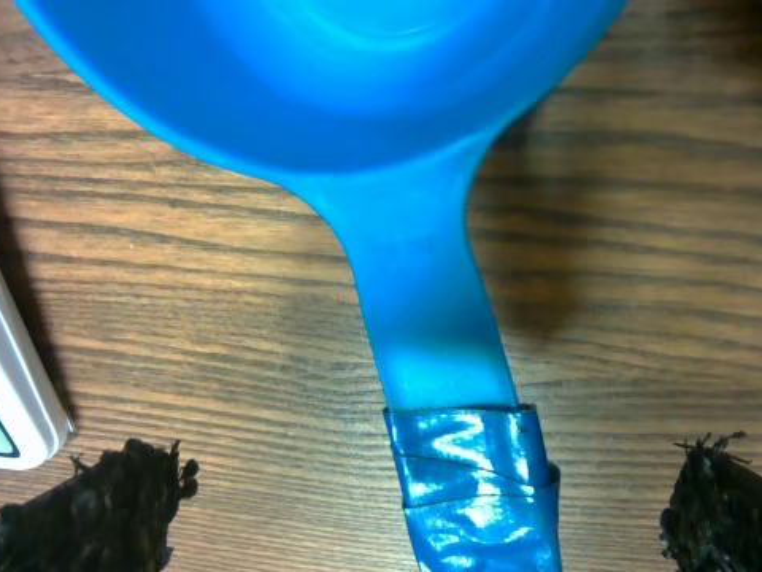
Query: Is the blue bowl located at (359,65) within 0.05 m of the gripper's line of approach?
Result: No.
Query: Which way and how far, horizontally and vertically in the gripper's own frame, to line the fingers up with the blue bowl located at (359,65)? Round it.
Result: Left by 0.01 m; up by 0.07 m.
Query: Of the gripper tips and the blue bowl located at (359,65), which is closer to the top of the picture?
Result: The blue bowl located at (359,65).
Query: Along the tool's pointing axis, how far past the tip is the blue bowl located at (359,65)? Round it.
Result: 0.03 m.
